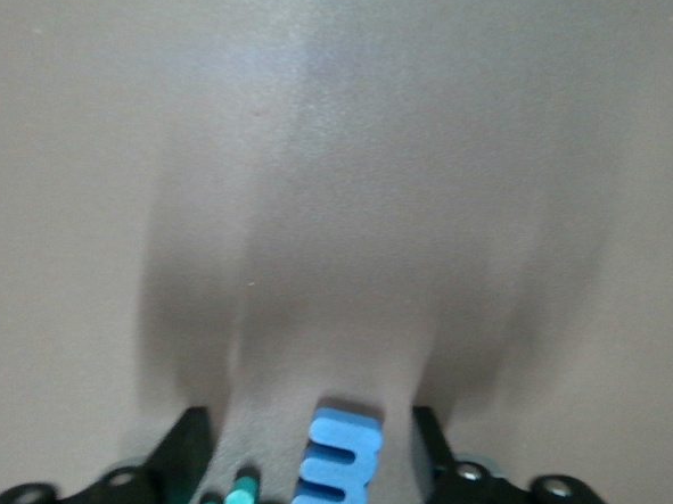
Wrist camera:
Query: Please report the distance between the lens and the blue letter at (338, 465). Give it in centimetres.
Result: About 14 centimetres
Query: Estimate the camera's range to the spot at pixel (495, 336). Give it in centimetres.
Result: About 15 centimetres
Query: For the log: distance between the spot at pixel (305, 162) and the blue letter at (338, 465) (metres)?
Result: About 0.10 metres
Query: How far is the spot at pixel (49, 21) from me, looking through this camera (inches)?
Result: About 5 inches
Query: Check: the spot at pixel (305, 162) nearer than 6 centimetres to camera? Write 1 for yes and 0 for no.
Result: 0
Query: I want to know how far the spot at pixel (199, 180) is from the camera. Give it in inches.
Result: About 6 inches
